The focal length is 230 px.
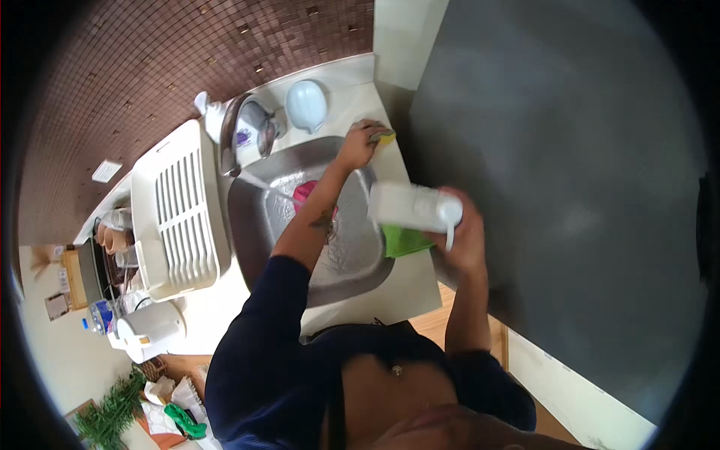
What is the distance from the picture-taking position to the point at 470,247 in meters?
0.28

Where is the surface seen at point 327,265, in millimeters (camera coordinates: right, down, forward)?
(-108, 108, 712)

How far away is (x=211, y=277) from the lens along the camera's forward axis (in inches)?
17.65

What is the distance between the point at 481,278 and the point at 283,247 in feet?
1.02

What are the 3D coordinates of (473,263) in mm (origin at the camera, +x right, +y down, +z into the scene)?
(152, 45, 287)

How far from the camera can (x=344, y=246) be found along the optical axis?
27.62 inches

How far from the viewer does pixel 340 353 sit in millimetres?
244

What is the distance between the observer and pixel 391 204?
0.967ft

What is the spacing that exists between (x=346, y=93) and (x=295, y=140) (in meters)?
0.17

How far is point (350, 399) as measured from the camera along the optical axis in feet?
0.57

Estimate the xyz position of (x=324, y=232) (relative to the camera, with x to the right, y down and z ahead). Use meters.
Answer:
(-0.065, 0.004, 0.396)

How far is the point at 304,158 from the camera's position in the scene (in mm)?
686

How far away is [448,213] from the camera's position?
225 millimetres

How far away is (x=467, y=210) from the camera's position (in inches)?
11.06
